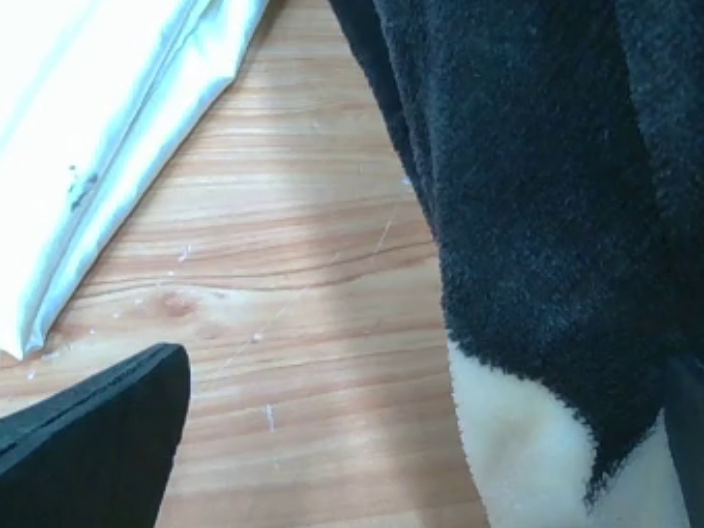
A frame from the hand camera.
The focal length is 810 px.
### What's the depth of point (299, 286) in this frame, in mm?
246mm.

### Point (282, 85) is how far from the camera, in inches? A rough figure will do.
11in.

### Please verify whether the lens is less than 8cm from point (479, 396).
No.

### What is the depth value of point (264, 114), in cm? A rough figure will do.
28cm.

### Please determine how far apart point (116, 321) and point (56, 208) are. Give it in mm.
36mm.

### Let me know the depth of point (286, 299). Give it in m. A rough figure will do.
0.24m.

